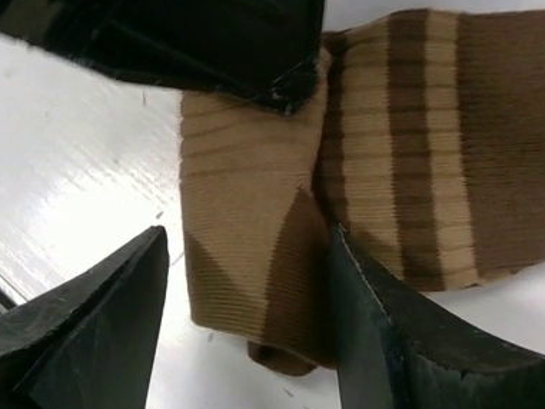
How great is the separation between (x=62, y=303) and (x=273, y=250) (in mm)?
58

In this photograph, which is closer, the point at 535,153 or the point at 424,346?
the point at 424,346

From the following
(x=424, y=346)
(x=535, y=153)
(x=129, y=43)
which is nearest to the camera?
(x=424, y=346)

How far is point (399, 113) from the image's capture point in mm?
153

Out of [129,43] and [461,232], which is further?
[461,232]

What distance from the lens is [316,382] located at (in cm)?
17.3

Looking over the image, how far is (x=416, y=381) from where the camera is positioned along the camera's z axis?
0.06m

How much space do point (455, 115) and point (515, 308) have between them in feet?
0.20

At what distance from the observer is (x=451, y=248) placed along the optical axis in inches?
5.85

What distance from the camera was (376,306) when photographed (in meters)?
0.09

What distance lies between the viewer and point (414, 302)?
0.10 metres

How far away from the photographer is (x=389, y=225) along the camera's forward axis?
0.501 ft

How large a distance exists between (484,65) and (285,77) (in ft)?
0.18

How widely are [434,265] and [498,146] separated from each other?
3.6 centimetres

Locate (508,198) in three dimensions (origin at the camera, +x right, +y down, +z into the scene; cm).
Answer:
(6.2, -0.2, 14.8)

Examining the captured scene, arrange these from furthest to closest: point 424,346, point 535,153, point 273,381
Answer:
point 273,381
point 535,153
point 424,346

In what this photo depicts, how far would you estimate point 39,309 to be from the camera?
0.302ft

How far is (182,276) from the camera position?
180 millimetres

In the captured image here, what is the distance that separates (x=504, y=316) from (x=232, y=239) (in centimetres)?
8.5

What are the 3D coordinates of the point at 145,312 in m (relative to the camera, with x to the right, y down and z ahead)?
(-0.028, 0.024, 0.126)

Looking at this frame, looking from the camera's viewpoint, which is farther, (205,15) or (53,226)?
(53,226)

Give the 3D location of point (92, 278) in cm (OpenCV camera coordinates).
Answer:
(-3.4, 1.4, 10.8)
